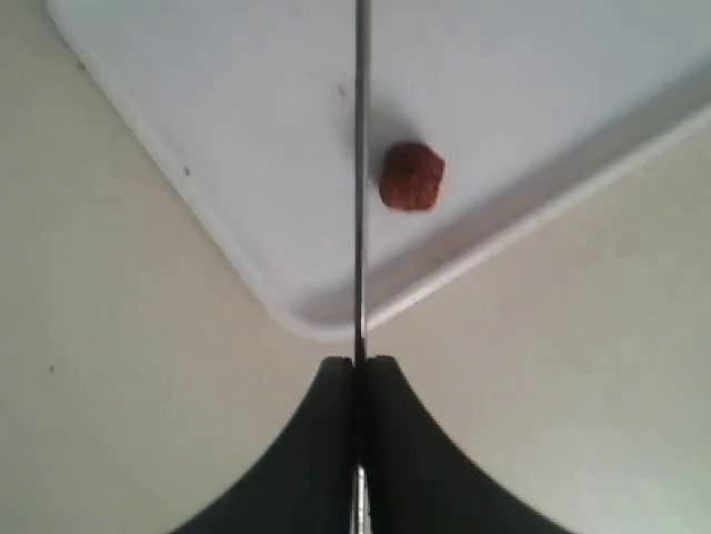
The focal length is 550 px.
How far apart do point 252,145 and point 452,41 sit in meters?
0.09

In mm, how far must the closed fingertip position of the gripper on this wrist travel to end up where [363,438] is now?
15

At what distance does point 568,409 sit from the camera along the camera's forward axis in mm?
254

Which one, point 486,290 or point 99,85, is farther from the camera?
point 486,290

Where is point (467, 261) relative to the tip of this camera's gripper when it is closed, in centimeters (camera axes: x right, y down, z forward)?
(4.5, -2.7, 10.6)

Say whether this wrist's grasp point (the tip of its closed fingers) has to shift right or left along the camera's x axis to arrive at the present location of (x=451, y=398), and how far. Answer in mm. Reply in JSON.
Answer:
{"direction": "right", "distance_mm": 43}

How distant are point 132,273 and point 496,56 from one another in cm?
17.1

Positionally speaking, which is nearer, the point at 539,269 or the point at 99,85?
the point at 99,85

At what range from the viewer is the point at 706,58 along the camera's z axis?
0.749ft

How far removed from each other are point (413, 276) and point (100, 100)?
5.55 inches

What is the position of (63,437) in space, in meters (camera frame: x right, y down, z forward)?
(-0.123, 0.081, 0.235)

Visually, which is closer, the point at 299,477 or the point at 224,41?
the point at 299,477

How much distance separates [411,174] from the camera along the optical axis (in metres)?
0.21

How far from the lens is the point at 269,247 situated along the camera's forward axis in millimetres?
226

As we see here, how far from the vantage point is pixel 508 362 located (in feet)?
0.81

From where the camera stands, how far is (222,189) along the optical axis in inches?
8.66

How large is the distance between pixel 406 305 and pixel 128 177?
0.12 metres

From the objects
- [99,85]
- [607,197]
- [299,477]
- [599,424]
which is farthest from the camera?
[599,424]

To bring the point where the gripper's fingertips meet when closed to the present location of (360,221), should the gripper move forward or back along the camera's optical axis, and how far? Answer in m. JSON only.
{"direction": "forward", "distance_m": 0.106}

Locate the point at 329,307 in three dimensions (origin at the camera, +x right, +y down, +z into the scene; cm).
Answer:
(-1.0, 2.6, 23.2)

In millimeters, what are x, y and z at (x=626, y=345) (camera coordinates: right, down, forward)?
(123, 45, 250)

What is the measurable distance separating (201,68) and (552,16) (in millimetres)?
139

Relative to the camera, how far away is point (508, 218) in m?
0.23

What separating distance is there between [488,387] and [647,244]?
9.4 cm

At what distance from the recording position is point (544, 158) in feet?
0.76

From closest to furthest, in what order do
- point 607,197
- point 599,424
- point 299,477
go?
point 299,477 < point 607,197 < point 599,424

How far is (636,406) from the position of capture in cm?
25.6
